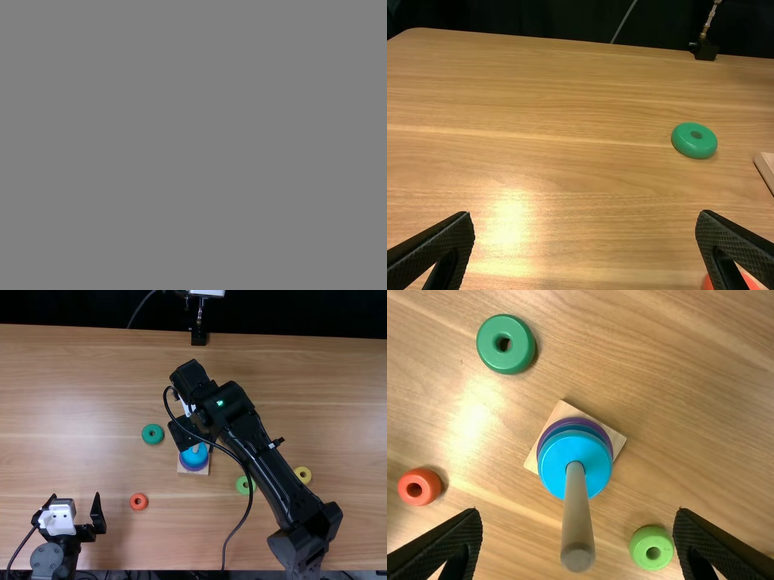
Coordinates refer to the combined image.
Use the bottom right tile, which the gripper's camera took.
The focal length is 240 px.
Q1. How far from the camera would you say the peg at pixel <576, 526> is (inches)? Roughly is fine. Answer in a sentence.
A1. Looking through the camera, the peg at pixel <576, 526> is about 4 in away.

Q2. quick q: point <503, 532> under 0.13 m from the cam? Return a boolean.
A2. False

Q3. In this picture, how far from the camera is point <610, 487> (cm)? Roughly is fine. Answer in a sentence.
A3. Point <610, 487> has a depth from the camera of 28 cm.

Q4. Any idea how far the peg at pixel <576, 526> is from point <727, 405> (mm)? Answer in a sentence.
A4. From the peg at pixel <576, 526> to point <727, 405> it is 247 mm.

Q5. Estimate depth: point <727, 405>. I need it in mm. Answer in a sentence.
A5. From where the picture was taken, point <727, 405> is about 264 mm away.

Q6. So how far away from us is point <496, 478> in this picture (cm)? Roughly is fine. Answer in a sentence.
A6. The estimated depth of point <496, 478> from the camera is 28 cm.

